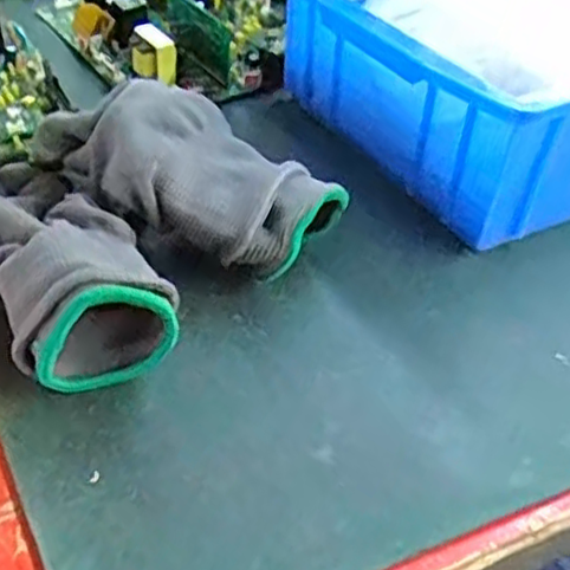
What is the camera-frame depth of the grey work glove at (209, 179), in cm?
39.0
